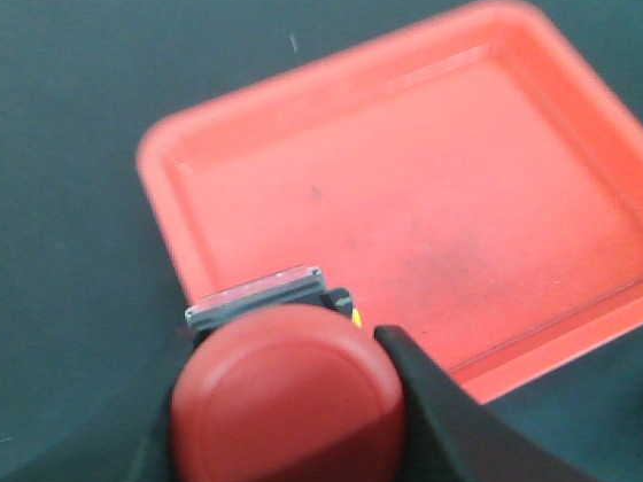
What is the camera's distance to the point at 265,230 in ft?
1.33

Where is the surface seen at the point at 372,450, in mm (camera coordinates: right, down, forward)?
(8, 33, 93)

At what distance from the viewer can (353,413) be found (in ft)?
0.30

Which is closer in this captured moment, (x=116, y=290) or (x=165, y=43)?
(x=116, y=290)

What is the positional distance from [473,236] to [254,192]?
0.526 ft

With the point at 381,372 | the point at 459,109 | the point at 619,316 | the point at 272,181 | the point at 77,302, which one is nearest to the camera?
the point at 381,372

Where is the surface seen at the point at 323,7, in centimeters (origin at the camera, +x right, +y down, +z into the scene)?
(0.2, -20.4, 49.4)

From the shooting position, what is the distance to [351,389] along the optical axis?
0.304 ft

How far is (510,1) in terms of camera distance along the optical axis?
1.502 ft

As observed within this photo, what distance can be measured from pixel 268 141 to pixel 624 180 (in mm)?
257

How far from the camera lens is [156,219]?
0.41 meters

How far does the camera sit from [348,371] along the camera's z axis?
0.305 feet

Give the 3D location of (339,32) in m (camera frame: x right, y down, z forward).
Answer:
(0.015, -0.178, 0.483)

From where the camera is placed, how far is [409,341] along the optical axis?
0.368 feet

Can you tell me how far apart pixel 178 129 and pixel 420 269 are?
0.20 metres

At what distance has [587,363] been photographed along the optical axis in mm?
377

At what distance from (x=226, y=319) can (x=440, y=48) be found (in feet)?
1.28

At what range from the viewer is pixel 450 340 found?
0.38 m

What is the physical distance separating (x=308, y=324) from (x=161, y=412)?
27 millimetres

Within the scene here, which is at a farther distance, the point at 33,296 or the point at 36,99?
the point at 36,99

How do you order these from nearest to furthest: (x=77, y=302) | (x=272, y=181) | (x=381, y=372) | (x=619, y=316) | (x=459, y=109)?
1. (x=381, y=372)
2. (x=619, y=316)
3. (x=77, y=302)
4. (x=272, y=181)
5. (x=459, y=109)

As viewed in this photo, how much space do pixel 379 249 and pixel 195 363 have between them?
31.6cm

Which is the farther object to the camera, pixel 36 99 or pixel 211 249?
pixel 36 99
